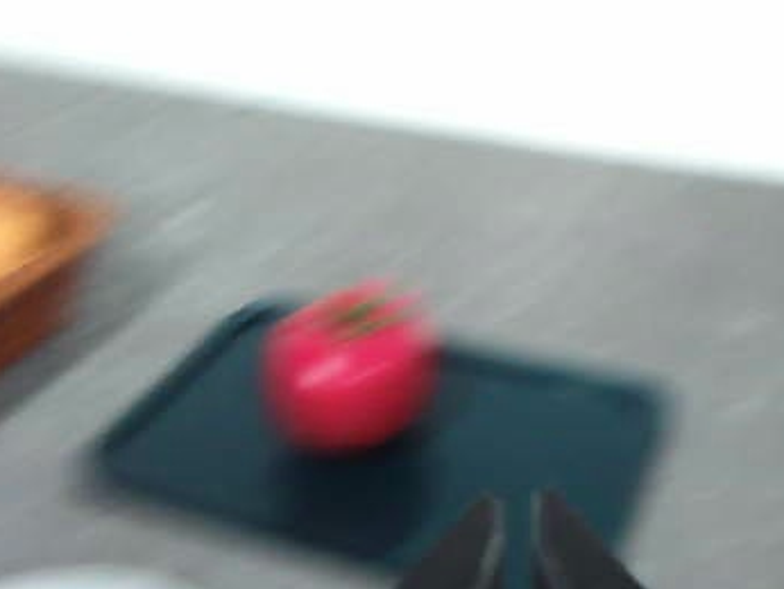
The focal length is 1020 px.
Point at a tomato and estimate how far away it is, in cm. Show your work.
Location: (350, 363)
Endpoints: (315, 302), (384, 440)
Size in the image = sqrt((384 - 315)^2 + (440 - 302)^2) = 154 px
Physical size ≈ 7.4 cm
Distance from the camera = focal length * physical size / size in the image = 1020 * 7.4 / 154 = 49.0 cm
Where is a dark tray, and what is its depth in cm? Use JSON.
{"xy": [517, 427], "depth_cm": 52.3}
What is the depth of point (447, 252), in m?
0.671
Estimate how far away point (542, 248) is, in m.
0.676
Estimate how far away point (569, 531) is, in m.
0.109
